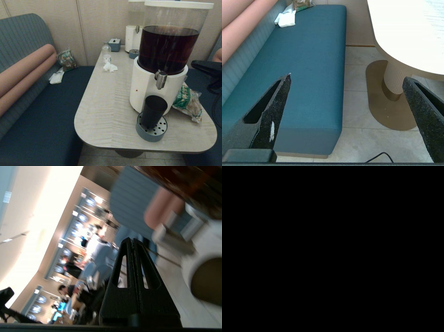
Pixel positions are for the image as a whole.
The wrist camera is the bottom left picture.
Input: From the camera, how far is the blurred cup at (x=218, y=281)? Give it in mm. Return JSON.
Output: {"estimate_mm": 191}
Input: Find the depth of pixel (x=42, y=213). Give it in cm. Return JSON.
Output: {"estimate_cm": 498.4}
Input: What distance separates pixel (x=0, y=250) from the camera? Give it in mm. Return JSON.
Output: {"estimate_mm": 4069}
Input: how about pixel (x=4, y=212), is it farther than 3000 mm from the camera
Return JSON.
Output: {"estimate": true}
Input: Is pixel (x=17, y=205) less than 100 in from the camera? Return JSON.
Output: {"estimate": false}
